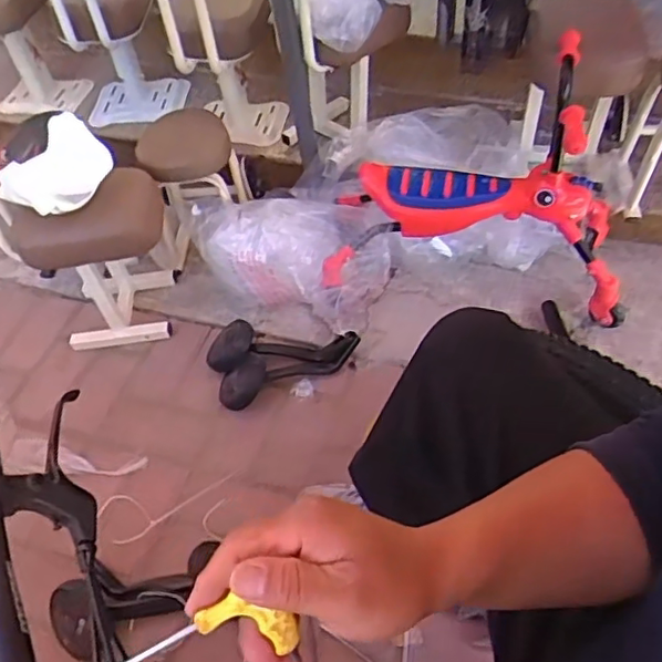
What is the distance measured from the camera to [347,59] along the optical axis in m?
1.293

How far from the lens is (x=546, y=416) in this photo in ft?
2.128

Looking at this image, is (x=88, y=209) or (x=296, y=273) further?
(x=296, y=273)

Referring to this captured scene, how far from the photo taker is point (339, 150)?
1.416 metres

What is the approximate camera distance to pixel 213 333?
1321 mm

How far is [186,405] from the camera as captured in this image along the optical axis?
122.1 cm

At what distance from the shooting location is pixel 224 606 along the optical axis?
351mm

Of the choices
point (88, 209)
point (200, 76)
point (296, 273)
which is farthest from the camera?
point (200, 76)

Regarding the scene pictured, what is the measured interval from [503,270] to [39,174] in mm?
875

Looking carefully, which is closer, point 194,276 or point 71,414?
point 71,414

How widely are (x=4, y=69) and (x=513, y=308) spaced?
59.52 inches

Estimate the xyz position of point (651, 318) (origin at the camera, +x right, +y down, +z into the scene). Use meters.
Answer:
(0.608, -0.024, 1.249)

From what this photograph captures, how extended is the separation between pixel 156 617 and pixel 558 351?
27.36 inches

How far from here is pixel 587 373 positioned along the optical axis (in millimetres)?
660

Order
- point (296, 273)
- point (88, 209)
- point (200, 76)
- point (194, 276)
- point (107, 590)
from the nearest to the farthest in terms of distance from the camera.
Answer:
point (107, 590)
point (88, 209)
point (296, 273)
point (194, 276)
point (200, 76)

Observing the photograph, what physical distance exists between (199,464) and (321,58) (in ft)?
2.610

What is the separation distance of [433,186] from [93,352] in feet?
2.404

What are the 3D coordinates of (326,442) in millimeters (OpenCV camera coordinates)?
(-9, 197, 1164)

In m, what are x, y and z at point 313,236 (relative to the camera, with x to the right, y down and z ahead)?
(-0.032, -0.179, 1.245)

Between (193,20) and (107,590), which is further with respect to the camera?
(193,20)

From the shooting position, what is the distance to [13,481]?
1.456ft

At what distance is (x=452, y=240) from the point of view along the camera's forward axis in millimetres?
1309

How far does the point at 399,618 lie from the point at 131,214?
0.994 m
